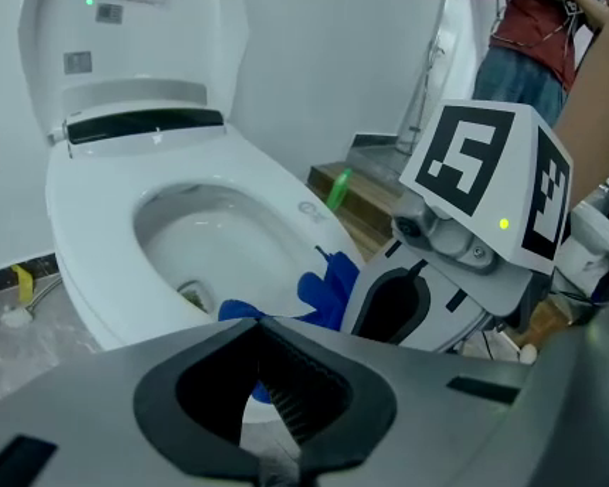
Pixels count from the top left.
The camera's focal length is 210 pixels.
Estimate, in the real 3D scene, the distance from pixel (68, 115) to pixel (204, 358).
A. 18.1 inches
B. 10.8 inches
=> A
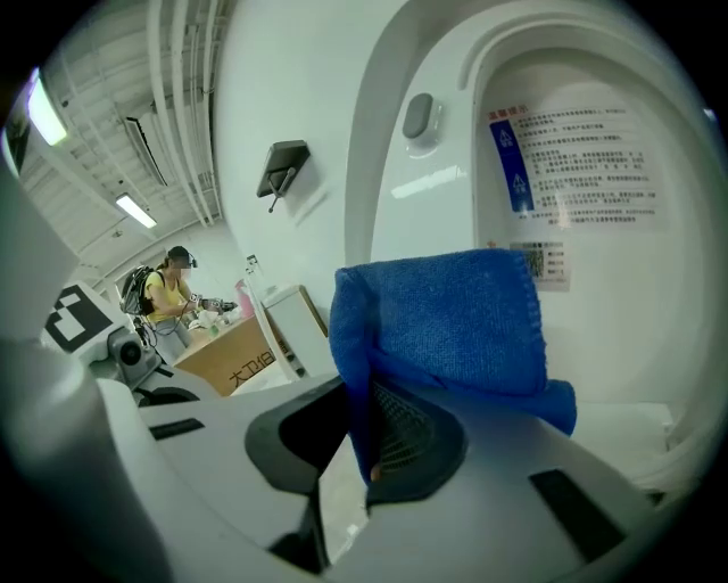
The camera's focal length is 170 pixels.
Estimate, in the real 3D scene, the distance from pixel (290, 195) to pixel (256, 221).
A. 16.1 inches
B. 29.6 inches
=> B
